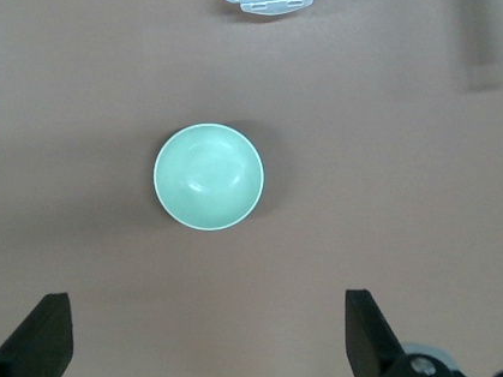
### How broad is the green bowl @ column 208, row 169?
14 cm.

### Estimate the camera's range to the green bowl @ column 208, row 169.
61 cm.

